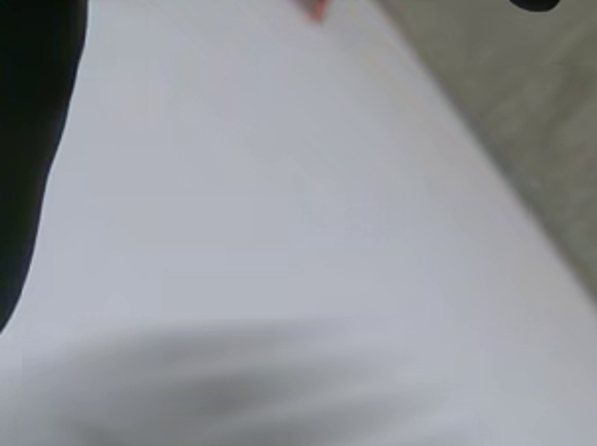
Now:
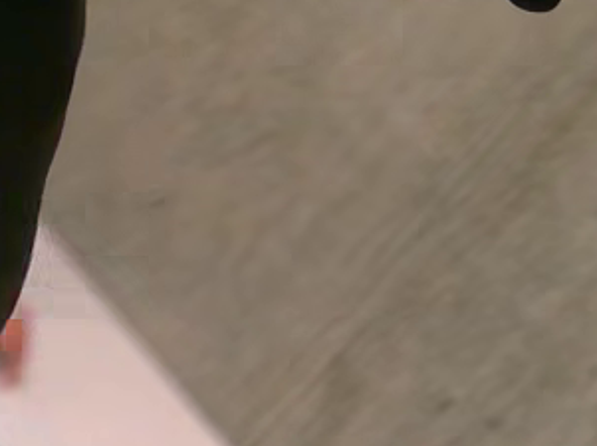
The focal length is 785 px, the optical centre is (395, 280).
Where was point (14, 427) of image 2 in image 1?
[320, 52]
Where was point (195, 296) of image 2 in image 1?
out of view
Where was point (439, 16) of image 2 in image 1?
out of view
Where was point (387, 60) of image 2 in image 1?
out of view
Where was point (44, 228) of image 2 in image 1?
out of view
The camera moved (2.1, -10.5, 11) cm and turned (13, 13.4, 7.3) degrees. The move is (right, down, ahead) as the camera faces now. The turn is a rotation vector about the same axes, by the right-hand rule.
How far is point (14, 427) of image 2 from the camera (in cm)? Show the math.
Same point in image 1: (320, 52)
Lens distortion: small
Without the rotation = (320, 52) rotated by (-13, -13.4, -7.3) degrees = (115, 253)
Disparity in y = 253 - 427 = -174 px
Pixels from centre = 253 - 280 = -27 px
Depth = (focal length · move down - pixels from centre · move ahead) / disparity = (785 · (-10.5) - (-27) · 11) / (-174) = (-8242.5 - (-297)) / (-174) = -7945.5 / (-174) = 45.7 cm
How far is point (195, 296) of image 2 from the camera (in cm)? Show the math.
Same point in image 1: out of view, so can't triangulate
Depth ≈ 66.7 cm
